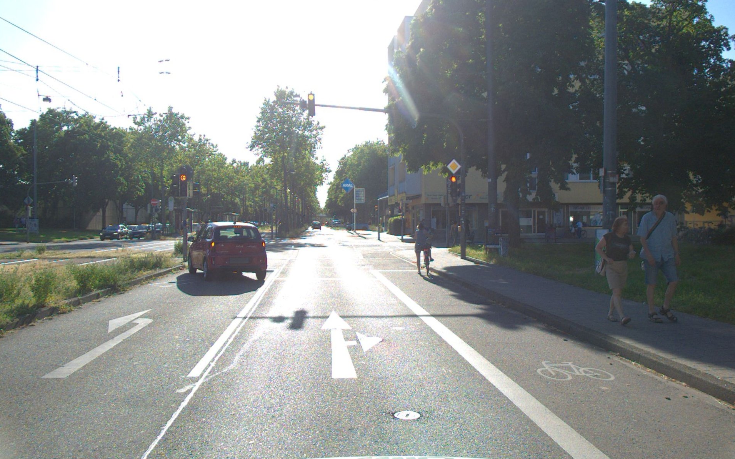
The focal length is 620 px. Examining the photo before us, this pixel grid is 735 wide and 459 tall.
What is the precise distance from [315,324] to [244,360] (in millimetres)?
2722

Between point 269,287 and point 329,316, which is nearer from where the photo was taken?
point 329,316

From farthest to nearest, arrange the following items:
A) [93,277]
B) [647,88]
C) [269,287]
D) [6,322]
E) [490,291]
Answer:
[647,88]
[269,287]
[490,291]
[93,277]
[6,322]

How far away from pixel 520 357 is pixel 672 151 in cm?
2224

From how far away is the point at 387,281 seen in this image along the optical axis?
16493 millimetres

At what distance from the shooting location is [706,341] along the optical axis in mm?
7549

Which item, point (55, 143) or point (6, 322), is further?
point (55, 143)

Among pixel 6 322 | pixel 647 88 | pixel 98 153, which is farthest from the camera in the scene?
pixel 98 153

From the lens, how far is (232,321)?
31.6 feet

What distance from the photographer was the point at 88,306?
11064mm

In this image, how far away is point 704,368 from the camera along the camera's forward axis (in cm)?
634

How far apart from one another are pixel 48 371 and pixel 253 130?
57146 mm

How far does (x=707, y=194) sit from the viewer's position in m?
25.4

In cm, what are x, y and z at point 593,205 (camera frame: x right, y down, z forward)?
(2122, -216, 5804)

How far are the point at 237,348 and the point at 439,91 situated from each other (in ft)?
69.7

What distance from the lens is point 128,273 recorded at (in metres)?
16.0

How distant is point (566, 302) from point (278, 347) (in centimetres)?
585

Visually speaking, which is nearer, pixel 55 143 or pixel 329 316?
pixel 329 316

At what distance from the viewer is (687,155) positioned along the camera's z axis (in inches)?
1020

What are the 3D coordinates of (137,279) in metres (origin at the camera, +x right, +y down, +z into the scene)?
(-5.49, 1.13, 14.86)

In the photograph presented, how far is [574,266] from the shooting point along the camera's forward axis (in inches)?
716

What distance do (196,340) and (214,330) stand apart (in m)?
0.80

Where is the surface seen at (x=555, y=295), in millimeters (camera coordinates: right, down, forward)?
(3725, 1255, 12298)
